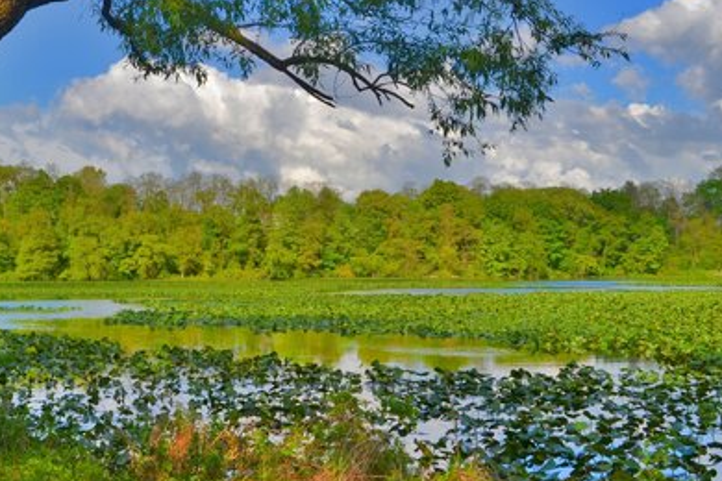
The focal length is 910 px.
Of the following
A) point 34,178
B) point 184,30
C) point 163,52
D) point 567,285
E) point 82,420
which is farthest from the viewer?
point 34,178

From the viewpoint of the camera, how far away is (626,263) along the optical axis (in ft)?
230

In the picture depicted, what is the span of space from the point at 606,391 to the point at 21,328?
14985 millimetres

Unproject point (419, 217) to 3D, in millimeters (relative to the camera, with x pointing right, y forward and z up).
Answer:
(4160, 65837, 1682)

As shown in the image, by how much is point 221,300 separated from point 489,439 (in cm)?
2322

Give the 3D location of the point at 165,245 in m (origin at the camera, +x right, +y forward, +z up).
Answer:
(-11.99, 54.92, -0.30)

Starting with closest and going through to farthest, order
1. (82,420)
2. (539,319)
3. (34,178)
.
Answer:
(82,420), (539,319), (34,178)

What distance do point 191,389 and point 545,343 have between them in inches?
334

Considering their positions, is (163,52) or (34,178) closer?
(163,52)

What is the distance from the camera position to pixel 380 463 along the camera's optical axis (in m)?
6.67

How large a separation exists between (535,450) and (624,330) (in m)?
12.5

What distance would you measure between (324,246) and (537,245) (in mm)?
15329

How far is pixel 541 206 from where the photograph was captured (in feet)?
234

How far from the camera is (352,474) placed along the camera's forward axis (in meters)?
6.31

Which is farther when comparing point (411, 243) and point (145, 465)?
point (411, 243)

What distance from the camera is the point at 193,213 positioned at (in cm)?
6051

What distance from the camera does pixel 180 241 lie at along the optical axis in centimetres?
5573

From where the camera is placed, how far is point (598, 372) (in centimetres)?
1281

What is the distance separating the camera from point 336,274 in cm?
6113

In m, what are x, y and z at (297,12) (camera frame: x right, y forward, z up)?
(-0.49, 6.89, 1.76)

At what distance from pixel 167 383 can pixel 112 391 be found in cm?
75

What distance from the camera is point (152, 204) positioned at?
63.6m
